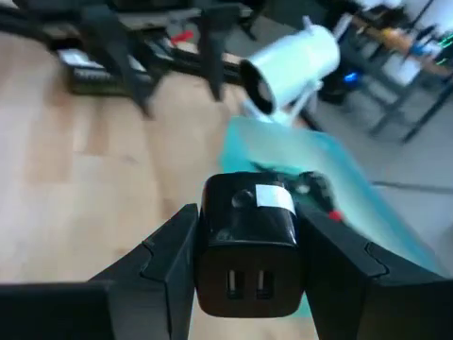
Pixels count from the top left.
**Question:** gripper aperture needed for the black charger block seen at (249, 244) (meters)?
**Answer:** Roughly 0.029 meters.

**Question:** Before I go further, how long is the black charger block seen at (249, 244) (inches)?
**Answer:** Roughly 1.8 inches.

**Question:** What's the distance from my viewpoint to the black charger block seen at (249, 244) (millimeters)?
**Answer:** Roughly 84 millimeters.

